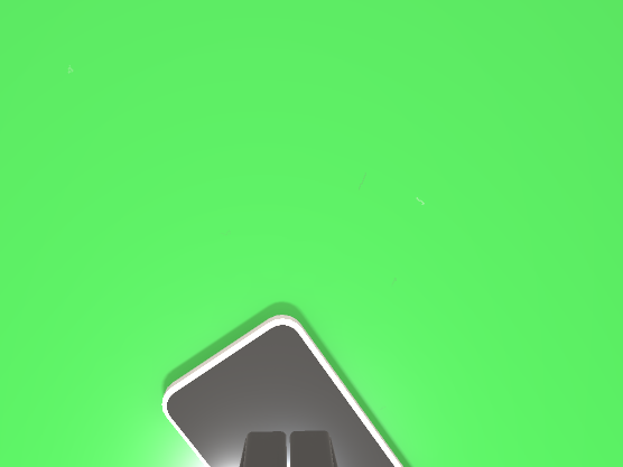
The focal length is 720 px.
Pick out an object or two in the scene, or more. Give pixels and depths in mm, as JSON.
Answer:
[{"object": "phone", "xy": [287, 400], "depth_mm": 303}]

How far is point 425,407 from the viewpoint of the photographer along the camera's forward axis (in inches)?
12.48

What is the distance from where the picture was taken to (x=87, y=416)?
1.006 ft

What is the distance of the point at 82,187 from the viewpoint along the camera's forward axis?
0.29m

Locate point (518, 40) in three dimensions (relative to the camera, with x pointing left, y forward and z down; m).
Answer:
(-0.081, 0.286, -0.076)

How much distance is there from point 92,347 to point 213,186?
0.09 metres

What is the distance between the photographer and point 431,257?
0.30m

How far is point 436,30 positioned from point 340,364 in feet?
0.47

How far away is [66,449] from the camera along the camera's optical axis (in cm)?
30.9

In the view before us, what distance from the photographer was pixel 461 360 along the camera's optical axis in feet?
1.03

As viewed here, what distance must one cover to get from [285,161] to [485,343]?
0.12 metres

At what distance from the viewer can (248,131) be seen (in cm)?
28.6

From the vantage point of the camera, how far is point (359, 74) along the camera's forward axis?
0.28 m

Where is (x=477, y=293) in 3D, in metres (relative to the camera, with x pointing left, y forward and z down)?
(-0.070, 0.308, 0.026)
